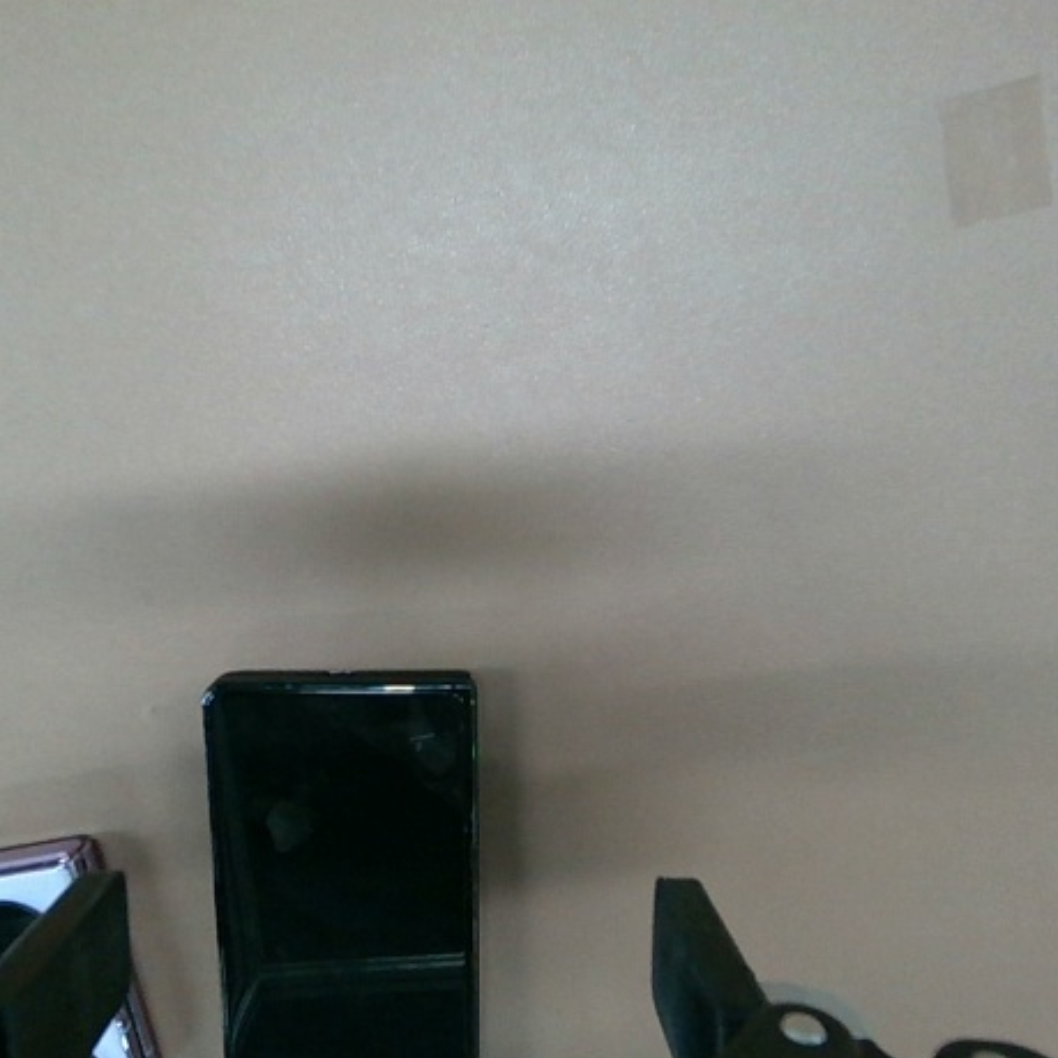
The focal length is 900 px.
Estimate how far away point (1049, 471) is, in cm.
22.4
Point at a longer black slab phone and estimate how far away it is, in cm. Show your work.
Position in the image: (342, 773)
Edge pixels: (216, 887), (474, 886)
Span in the image = √((474 - 216)² + (887 - 886)²) = 258 px
Actual span ≈ 6.9 cm
Distance from the camera = focal length · actual span / span in the image = 900 · 6.9 / 258 = 24.1 cm
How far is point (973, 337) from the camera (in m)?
0.22
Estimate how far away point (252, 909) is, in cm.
23.8
